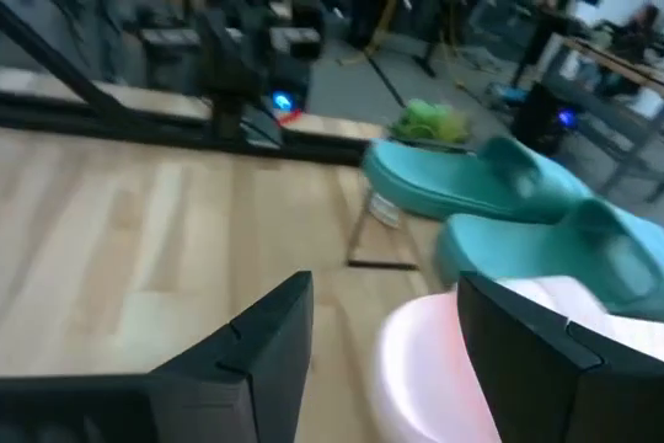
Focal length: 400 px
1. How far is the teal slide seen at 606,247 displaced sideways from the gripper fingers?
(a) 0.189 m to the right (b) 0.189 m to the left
(a) 0.189 m to the right
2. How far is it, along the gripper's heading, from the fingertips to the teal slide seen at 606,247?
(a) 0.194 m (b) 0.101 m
(a) 0.194 m
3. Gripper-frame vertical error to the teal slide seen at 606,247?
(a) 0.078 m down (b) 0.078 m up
(a) 0.078 m down
